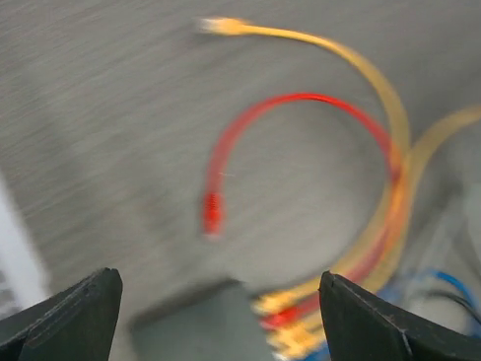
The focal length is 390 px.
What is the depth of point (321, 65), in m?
0.364
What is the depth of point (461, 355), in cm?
6.8
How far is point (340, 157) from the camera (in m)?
0.363
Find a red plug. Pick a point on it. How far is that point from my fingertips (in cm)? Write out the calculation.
Where the fingertips would meet: pixel (218, 277), depth ≈ 14.9 cm
Red plug: pixel (212, 215), depth ≈ 33.4 cm
Ahead = object depth − fingertip depth = 33.4 − 14.9 = 18.5 cm
Right of the fingertips ≈ -1.0 cm
Down from the fingertips ≈ -3.1 cm
Total distance = √(ahead² + right² + down²) = √(18.5² + (-1.0)² + (-3.1)²) = 18.8 cm
